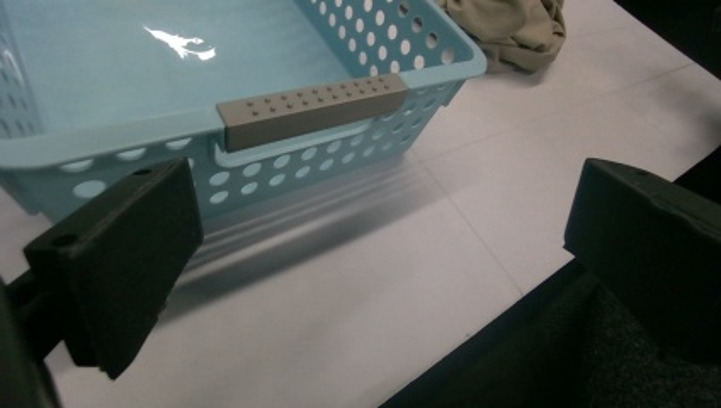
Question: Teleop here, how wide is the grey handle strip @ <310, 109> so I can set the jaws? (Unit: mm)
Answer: 16 mm

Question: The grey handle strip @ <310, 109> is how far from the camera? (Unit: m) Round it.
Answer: 0.13 m

